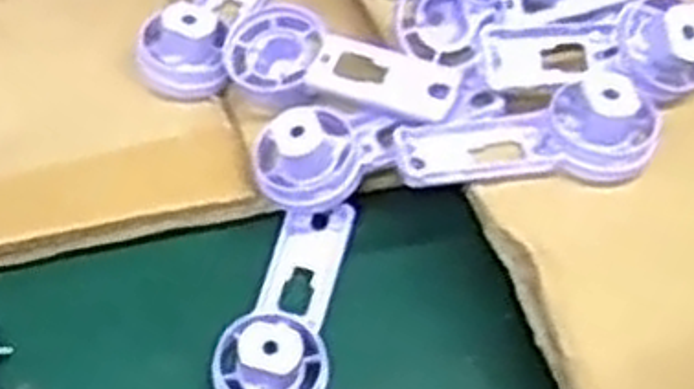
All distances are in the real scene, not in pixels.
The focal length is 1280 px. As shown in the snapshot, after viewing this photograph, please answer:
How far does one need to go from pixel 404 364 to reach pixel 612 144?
0.351ft

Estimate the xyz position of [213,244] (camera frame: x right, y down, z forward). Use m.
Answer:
(-0.050, 0.019, 0.484)

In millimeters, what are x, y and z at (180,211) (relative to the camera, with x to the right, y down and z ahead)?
(-64, 7, 490)

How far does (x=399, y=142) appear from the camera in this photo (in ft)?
1.559

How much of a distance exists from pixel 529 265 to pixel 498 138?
0.052 metres

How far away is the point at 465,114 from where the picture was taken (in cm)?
48.1

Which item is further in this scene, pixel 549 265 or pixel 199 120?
pixel 199 120

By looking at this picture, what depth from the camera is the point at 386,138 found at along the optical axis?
47.7 cm

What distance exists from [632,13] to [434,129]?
8.9cm

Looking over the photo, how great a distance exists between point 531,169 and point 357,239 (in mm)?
68

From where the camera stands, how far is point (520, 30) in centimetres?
49.1

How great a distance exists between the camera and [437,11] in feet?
1.691

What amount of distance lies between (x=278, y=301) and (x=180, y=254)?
4.2 cm

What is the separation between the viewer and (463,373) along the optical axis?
46.0 centimetres

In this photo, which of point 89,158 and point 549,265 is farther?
point 89,158

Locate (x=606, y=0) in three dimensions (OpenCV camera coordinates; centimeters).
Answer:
(9.7, -7.3, 49.7)

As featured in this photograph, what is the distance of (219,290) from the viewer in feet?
1.553

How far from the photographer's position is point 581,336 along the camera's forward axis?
17.06 inches

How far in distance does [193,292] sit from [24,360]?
0.067 meters

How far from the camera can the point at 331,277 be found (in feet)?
1.575
